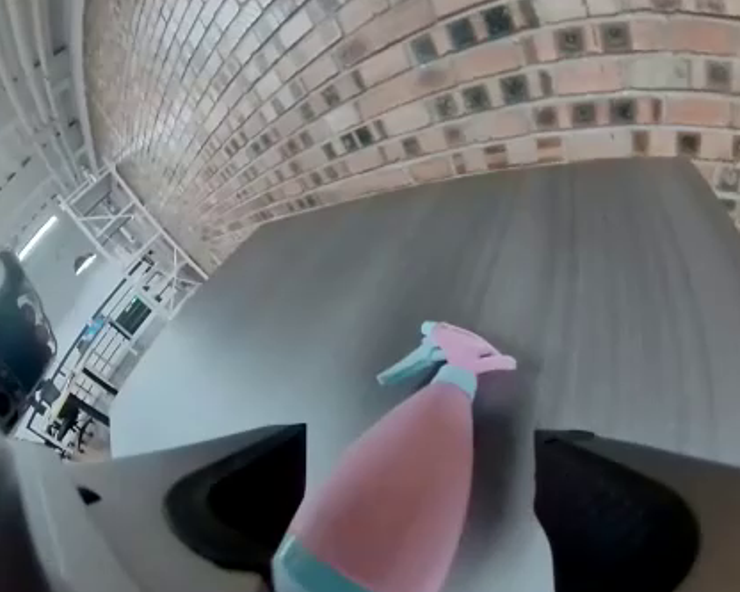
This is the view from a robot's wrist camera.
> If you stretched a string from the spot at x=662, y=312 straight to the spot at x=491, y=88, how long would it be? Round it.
18 in
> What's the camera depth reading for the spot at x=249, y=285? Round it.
24 in
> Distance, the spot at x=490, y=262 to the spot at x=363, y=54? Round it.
20 in
